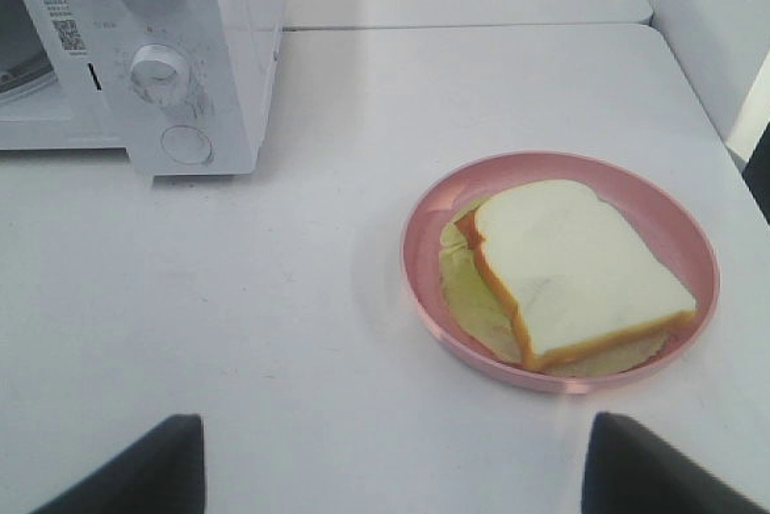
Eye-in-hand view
left or right for the pink plate at (429, 284) right
What distance is the sandwich at (574, 270) from the robot's fingertips? Report lengths in centimetres. roughly 30.8 centimetres
Looking down the gripper's axis, how far ahead of the tips is the pink plate at (429, 284)? Report lengths in centimetres. roughly 31.9 centimetres
